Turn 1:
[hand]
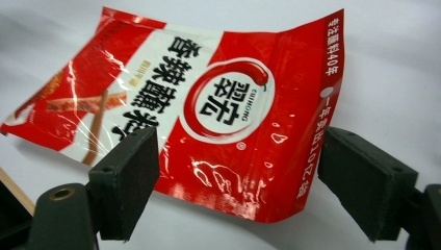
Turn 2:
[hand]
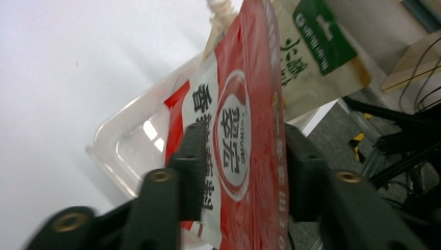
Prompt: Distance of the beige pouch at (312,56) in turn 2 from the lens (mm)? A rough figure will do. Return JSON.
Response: {"result_mm": 233}

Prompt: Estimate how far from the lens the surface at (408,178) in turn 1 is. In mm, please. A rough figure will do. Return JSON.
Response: {"result_mm": 63}

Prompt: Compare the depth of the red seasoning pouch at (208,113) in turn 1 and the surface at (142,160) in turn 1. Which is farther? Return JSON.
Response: {"result": "red seasoning pouch at (208,113) in turn 1"}

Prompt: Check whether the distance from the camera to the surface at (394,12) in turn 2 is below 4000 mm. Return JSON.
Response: {"result": true}

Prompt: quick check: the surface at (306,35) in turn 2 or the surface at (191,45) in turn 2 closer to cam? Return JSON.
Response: {"result": "surface at (306,35) in turn 2"}

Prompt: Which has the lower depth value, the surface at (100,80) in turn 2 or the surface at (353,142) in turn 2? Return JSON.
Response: {"result": "surface at (100,80) in turn 2"}

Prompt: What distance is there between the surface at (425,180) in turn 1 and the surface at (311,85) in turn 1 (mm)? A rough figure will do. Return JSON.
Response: {"result_mm": 82}

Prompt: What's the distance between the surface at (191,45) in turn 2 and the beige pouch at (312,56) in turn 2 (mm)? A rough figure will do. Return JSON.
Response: {"result_mm": 178}

